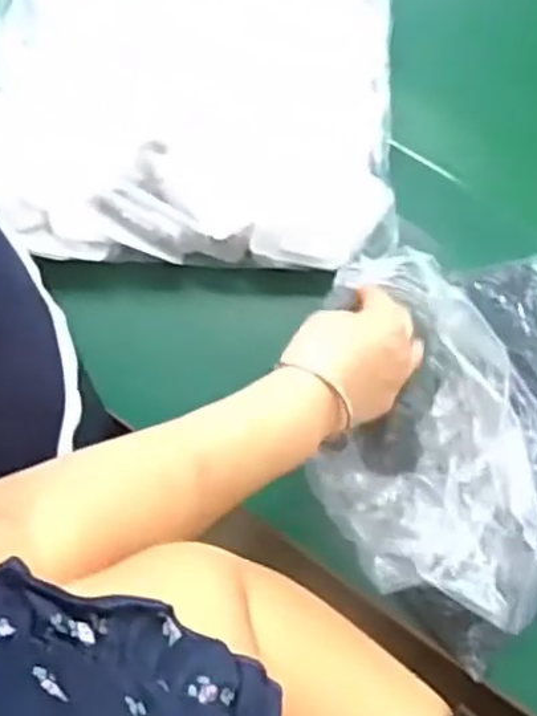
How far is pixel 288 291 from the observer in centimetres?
62.1

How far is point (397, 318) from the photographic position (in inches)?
20.20

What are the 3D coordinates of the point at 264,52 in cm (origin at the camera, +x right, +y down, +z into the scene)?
(-0.3, -22.5, 58.6)

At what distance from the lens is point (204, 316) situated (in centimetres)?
61.8

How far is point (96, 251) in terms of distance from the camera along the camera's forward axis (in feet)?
1.893

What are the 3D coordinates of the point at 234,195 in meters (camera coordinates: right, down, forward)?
(-0.024, -0.114, 0.559)

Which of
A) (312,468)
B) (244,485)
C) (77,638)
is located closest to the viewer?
(77,638)

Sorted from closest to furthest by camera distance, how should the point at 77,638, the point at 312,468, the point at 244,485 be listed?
the point at 77,638 → the point at 244,485 → the point at 312,468

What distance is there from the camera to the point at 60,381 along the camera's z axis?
0.498m

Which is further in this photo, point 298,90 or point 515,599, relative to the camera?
point 298,90

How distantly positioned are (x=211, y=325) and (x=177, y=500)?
25.1cm

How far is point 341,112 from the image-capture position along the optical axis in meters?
0.586

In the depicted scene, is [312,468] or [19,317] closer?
[19,317]

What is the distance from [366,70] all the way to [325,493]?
312 mm

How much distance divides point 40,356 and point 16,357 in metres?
0.026

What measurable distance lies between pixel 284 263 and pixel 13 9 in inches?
10.79

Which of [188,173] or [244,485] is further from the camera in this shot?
[188,173]

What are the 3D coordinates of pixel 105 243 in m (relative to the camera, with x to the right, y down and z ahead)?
(-0.118, -0.083, 0.577)

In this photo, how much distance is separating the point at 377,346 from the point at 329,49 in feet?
0.780

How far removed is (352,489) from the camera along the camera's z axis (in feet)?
1.766

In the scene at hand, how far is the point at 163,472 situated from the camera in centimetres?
38.3

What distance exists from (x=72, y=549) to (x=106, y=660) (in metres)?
0.139

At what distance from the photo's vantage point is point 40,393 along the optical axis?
481 mm
